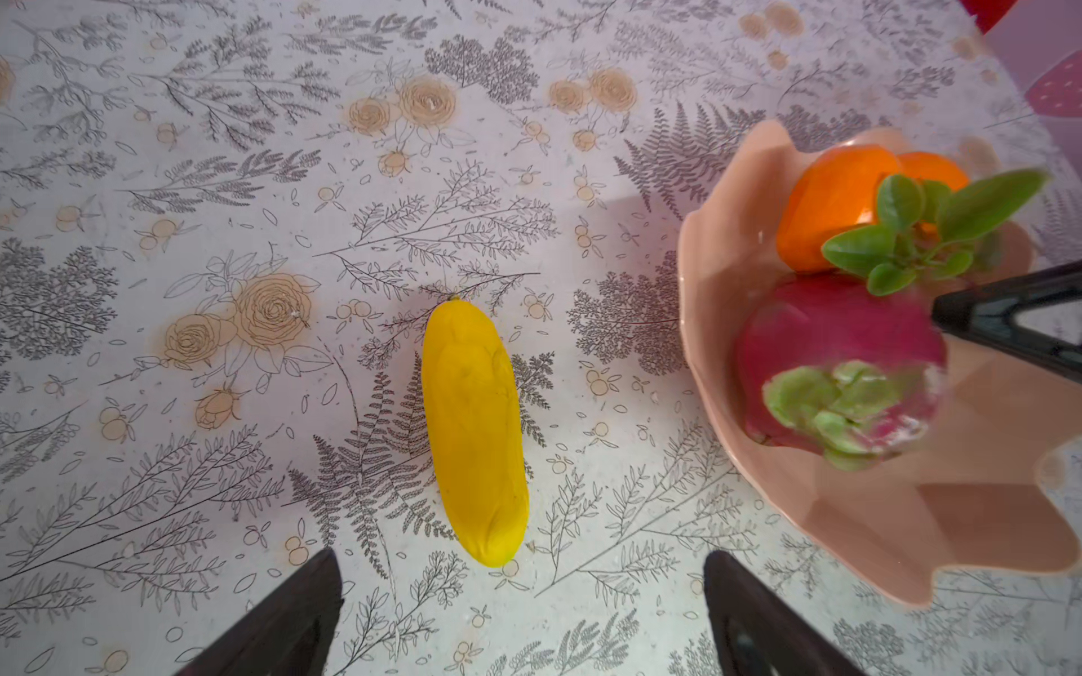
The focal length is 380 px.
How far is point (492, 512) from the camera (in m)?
0.165
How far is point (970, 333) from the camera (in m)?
0.181
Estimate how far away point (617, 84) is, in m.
0.302
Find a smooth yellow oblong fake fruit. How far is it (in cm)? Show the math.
Location: (468, 374)
Endpoints: (429, 439), (520, 427)
Apparent size = √((520 − 429)² + (439 − 427)²) = 92 px
Real size ≈ 4.3 cm
Distance from the camera = focal length × real size / apparent size = 380 × 4.3 / 92 = 17.8 cm
